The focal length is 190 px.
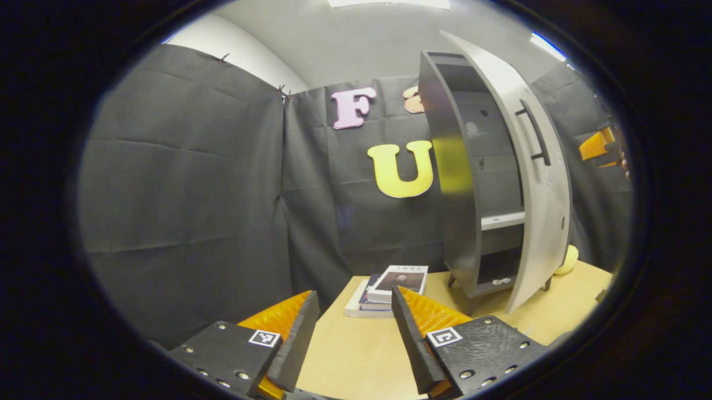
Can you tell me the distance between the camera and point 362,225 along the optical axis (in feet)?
3.059

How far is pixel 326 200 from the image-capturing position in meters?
0.971

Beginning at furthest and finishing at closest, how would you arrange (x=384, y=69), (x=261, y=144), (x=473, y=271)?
(x=384, y=69) → (x=261, y=144) → (x=473, y=271)

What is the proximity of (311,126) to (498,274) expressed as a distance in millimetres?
1213

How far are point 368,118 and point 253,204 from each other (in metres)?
0.810

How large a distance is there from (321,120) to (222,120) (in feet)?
1.918

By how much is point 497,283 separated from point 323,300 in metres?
0.923

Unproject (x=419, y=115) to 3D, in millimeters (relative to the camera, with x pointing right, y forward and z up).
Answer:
(361, 915, 546)

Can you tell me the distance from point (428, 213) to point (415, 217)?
69 mm

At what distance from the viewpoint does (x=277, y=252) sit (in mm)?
860

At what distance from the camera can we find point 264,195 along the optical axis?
0.861 meters

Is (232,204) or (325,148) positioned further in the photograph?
(325,148)

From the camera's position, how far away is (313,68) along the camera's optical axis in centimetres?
184.6

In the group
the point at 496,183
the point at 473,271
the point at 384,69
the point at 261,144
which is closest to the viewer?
the point at 473,271

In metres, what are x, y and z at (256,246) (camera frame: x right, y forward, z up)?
(-0.458, 0.750, -0.246)

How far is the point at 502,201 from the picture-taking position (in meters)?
0.586

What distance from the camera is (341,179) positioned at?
0.966m

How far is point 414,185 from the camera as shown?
34.97 inches

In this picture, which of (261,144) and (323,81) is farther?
(323,81)

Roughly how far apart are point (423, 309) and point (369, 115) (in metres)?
1.091

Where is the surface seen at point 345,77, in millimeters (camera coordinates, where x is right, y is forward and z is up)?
(-139, 2099, 1955)

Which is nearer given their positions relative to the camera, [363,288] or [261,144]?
[363,288]

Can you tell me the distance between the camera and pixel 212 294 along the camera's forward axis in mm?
480
